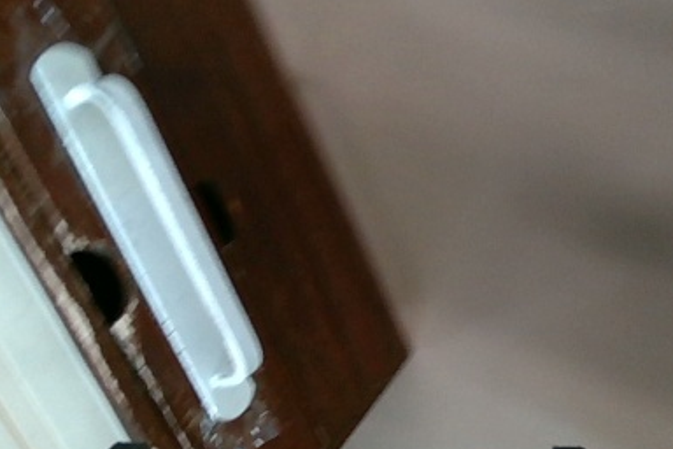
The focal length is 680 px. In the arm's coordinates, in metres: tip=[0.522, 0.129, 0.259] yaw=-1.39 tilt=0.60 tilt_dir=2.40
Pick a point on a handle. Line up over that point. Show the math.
Handle: pixel (100, 116)
Spot straight below the gripper: (604, 86)
Offset right in the picture: about -0.207 m
Offset up in the picture: about 0.002 m
Picture right, in the arm's axes = (cos(yaw), sin(yaw)) = (cos(-1.39), sin(-1.39)) = (0.180, -0.984)
Picture up, in the arm's axes = (-sin(yaw), cos(yaw)) = (0.984, 0.180)
Move = offset right * picture right + offset up * picture up = -0.207 * (0.180, -0.984) + 0.002 * (0.984, 0.180) = (-0.035, 0.204) m
Goal = tip + move = (0.522, 0.129) + (-0.035, 0.204) = (0.487, 0.333) m
Distance to move = sqrt((-0.035)^2 + 0.204^2) = 0.207 m
Already lined up (within 0.02 m)? 0.207 >= 0.02, so no
